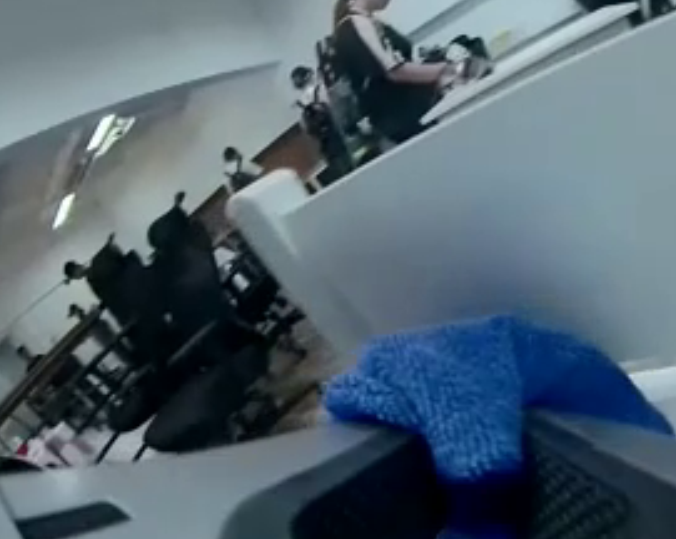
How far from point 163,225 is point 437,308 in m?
1.965

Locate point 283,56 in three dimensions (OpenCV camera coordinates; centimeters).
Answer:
(-85.7, -269.3, 460.7)

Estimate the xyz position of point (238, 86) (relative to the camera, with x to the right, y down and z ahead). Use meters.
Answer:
(-1.509, -2.462, 5.093)

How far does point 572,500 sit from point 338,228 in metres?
0.105

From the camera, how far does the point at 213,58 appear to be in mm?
3773

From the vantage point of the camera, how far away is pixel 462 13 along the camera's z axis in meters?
3.591

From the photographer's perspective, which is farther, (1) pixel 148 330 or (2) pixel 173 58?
(2) pixel 173 58

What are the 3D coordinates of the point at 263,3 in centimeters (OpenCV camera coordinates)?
(-117.3, -326.0, 429.3)

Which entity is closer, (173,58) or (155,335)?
(155,335)

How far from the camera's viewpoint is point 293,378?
2.233 m

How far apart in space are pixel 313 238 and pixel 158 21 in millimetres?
4368

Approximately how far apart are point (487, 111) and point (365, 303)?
0.088 meters

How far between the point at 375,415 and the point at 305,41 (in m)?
5.220

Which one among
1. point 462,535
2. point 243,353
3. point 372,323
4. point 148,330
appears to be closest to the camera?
point 462,535

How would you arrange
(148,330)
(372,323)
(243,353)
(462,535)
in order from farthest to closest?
(148,330) > (243,353) > (372,323) > (462,535)

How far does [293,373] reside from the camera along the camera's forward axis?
228.3 cm

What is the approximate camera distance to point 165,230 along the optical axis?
6.111ft

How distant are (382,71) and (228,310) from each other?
1175 mm

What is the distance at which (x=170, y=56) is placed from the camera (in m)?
3.392

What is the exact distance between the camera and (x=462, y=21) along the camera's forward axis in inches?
143.41

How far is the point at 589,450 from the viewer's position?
6.5 centimetres

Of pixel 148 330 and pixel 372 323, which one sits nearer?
pixel 372 323

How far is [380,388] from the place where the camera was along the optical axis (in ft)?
0.295
